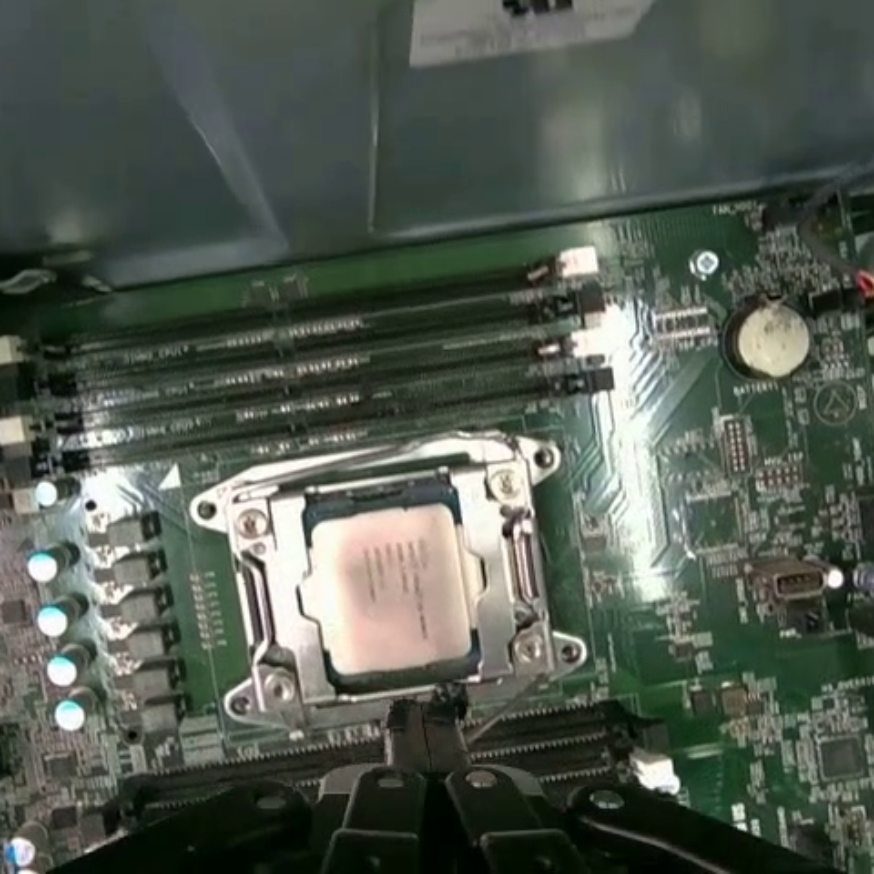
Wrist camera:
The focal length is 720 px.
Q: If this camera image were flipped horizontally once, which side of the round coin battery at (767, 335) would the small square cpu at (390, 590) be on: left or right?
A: right
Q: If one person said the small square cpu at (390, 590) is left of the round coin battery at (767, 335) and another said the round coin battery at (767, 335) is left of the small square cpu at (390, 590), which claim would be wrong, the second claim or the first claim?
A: the second claim
